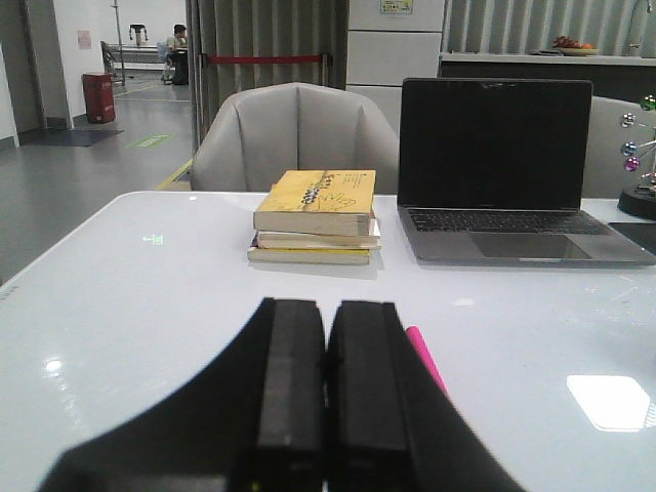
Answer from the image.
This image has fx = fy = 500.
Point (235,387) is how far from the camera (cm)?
8.0cm
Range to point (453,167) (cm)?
81.4cm
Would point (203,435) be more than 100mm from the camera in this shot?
no
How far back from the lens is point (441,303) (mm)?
541mm
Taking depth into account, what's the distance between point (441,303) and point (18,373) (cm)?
39.8cm
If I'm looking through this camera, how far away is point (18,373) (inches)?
16.5in
